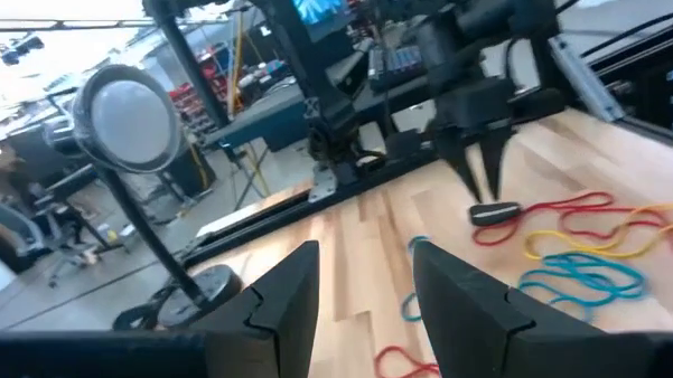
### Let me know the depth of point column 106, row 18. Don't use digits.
Three hundred ninety-three centimetres.

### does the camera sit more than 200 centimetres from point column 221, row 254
No.

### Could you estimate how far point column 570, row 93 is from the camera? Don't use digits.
Fifty-five centimetres.

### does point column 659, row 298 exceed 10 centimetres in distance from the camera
Yes.

